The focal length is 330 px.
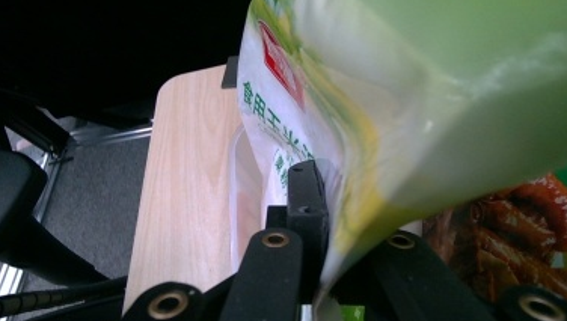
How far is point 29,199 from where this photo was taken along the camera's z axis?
0.258m

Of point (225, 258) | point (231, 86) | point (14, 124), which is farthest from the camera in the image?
point (14, 124)

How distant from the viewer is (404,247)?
71 mm

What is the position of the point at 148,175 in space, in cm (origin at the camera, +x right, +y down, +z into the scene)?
(-12.2, 1.4, 29.7)

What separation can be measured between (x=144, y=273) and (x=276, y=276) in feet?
0.740

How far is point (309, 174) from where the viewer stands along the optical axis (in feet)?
0.319

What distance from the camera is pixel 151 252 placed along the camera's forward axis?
25.7 centimetres

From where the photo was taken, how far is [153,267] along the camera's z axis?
9.86 inches

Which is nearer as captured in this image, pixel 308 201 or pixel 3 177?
pixel 308 201

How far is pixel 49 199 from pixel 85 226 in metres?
0.216

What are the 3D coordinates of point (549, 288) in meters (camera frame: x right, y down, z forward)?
(0.096, 0.046, 0.116)

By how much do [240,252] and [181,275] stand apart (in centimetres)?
4.7

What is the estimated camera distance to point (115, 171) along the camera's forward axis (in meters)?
1.133

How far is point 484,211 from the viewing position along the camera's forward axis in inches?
6.16

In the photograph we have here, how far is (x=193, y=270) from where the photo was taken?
242mm

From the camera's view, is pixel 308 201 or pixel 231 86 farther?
pixel 231 86

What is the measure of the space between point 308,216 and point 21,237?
36.6 cm

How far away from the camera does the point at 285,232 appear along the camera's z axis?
7.5 centimetres

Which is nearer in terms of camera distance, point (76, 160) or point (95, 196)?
point (95, 196)

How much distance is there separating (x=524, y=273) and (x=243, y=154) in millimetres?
208

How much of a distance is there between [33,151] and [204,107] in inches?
48.55

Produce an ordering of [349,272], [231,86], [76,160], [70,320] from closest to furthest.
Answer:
[349,272] → [231,86] → [70,320] → [76,160]

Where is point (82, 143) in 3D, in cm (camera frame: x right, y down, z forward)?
(-76.1, -6.3, 123.5)
